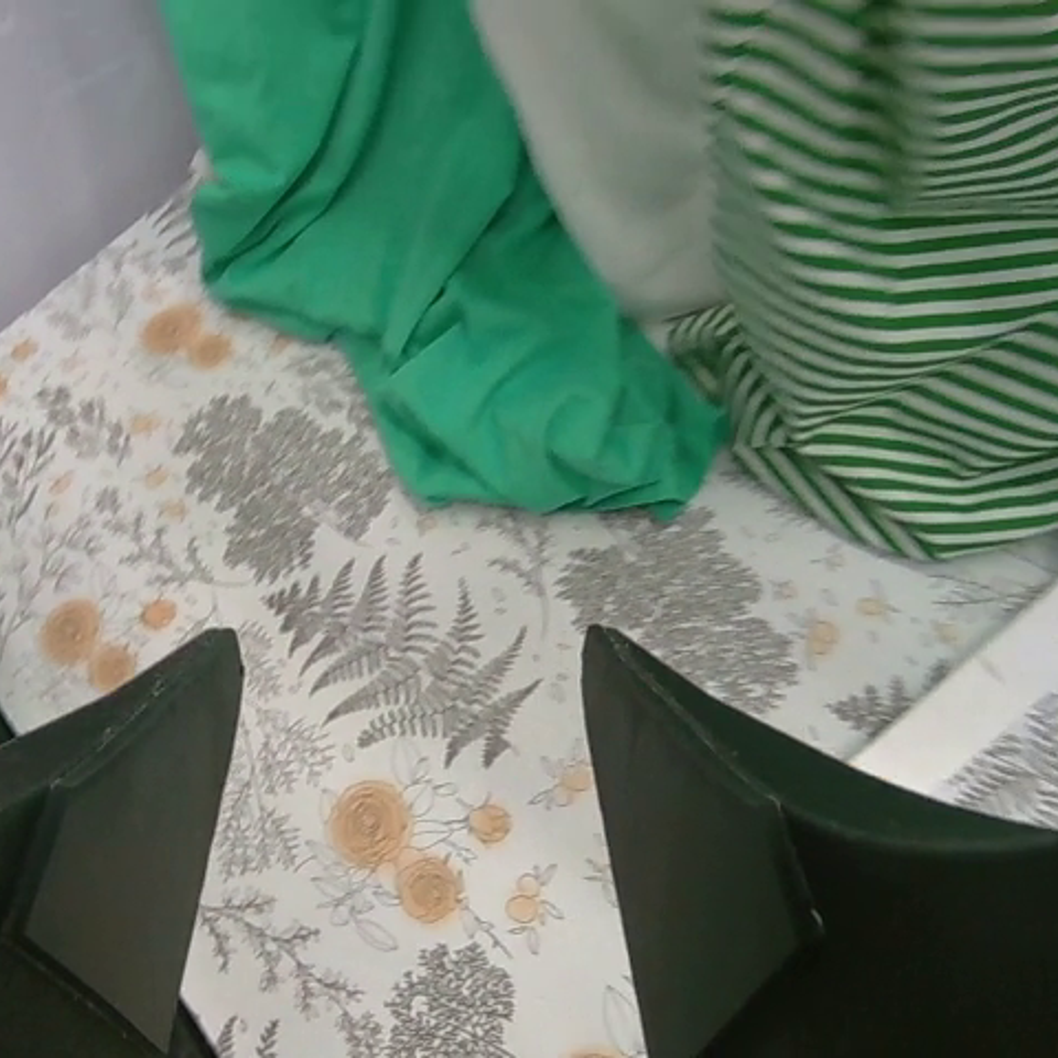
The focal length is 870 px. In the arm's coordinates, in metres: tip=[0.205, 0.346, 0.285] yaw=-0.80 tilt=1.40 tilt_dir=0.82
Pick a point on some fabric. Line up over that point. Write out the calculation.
Fabric: at (375, 214)
Where the gripper would land: (571, 881)
Offset right in the image ~ -0.077 m
Offset up in the image ~ 0.362 m
Image right, in the arm's axes = (cos(yaw), sin(yaw)) = (cos(-0.80), sin(-0.80)) = (0.697, -0.717)
Image up, in the arm's axes = (-sin(yaw), cos(yaw)) = (0.717, 0.697)
Move = offset right * image right + offset up * image up = -0.077 * (0.697, -0.717) + 0.362 * (0.717, 0.697) = (0.206, 0.308) m
Target = tip + move = (0.205, 0.346) + (0.206, 0.308) = (0.411, 0.654) m
Distance to move = sqrt(0.206**2 + 0.308**2) = 0.371 m
Lined up already (within 0.02 m)? 0.371 >= 0.02, so no
